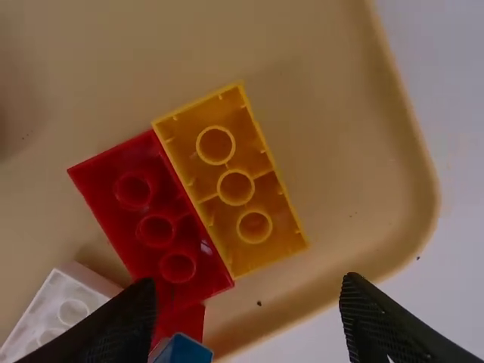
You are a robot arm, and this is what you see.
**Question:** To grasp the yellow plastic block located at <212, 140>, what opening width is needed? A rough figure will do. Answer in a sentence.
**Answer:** The width of the yellow plastic block located at <212, 140> is 3 centimetres.

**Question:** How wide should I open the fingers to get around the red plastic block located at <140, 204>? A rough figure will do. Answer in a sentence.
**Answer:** Side to side, the width of the red plastic block located at <140, 204> is about 3 centimetres.

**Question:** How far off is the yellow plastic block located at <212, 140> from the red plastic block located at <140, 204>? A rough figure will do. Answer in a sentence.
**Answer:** A string stretched from the red plastic block located at <140, 204> to the yellow plastic block located at <212, 140> would measure 3 centimetres.

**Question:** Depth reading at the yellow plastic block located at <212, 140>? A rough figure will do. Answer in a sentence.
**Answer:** The depth of the yellow plastic block located at <212, 140> is 10 centimetres.

